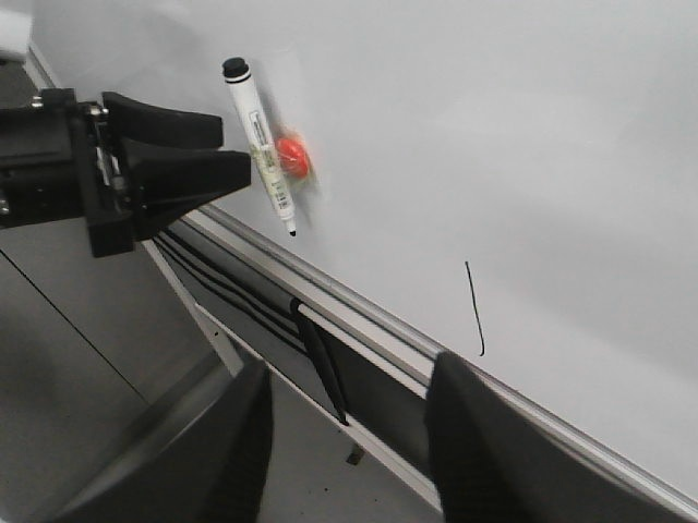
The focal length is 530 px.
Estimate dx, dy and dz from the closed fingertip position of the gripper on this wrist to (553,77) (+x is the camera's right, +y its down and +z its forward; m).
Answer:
(0.071, -0.094, 0.075)

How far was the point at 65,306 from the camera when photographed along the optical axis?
1023 mm

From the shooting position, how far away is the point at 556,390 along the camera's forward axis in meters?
0.317

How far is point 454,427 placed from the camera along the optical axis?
9.3 cm

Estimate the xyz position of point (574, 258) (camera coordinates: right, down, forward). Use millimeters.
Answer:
(99, 4, 240)

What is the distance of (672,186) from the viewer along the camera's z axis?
0.188 metres

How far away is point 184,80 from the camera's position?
0.398 meters

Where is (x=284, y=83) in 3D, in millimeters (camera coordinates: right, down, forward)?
(-40, -96, 309)

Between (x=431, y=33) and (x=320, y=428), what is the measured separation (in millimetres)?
1207

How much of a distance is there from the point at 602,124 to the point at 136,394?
1277mm

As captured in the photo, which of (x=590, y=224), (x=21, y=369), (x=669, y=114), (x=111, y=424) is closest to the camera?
(x=669, y=114)

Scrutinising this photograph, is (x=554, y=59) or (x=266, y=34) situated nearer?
(x=554, y=59)

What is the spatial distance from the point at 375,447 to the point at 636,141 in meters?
0.671

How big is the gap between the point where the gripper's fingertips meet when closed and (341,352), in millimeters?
527

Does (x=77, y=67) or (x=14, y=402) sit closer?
(x=77, y=67)

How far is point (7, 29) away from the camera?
241 mm

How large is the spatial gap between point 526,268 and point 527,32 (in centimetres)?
11.8

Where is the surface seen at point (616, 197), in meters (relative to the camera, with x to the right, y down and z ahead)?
(0.100, -0.020, 0.205)

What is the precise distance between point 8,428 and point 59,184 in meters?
1.012

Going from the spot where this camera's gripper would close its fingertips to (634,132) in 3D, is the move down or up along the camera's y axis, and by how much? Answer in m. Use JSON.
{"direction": "up", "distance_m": 0.072}

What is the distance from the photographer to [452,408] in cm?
9.4

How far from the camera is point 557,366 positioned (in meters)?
0.301

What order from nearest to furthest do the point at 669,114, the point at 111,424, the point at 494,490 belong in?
1. the point at 494,490
2. the point at 669,114
3. the point at 111,424

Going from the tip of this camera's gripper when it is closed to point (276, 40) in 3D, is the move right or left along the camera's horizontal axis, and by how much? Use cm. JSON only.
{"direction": "left", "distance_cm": 4.2}

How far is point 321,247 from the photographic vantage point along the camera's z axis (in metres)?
0.426

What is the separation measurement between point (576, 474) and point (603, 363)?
0.739 ft

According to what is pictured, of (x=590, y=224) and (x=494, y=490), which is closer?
(x=494, y=490)
